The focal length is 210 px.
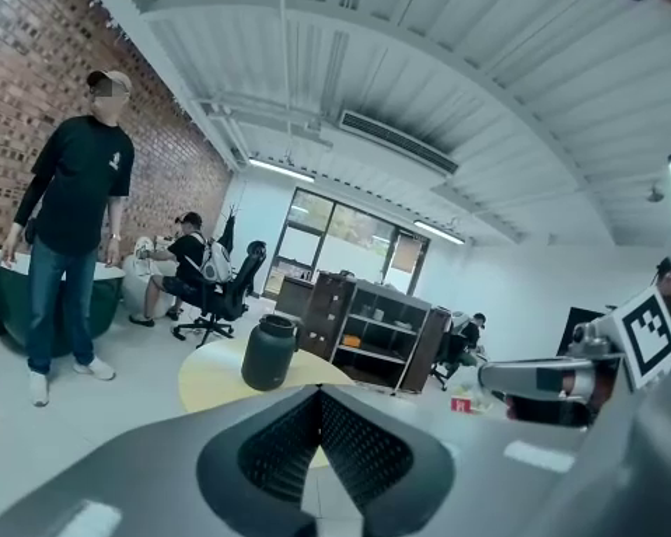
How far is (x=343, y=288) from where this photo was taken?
1734mm

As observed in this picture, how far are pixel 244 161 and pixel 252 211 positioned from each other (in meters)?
1.145

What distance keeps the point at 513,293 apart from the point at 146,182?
584.8cm

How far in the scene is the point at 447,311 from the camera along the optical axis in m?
1.896

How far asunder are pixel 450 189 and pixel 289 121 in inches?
102.38

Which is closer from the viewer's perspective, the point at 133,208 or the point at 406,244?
the point at 133,208

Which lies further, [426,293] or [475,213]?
[426,293]

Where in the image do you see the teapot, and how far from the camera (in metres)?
(269,351), 0.506 metres

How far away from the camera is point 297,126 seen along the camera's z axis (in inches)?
105.60

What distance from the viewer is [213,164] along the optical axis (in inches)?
130.63

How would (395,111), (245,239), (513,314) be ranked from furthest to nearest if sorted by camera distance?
(245,239)
(513,314)
(395,111)

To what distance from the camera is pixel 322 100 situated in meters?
2.167

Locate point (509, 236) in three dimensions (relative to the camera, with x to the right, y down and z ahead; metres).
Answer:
(3.286, -0.668, 3.420)

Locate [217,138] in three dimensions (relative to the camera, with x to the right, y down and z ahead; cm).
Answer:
(-193.4, -223.8, 301.0)

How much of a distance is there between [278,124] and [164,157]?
158.0 cm

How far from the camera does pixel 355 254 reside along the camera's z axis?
4.962 m

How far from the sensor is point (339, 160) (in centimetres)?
354.0

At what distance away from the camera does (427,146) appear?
2094 millimetres
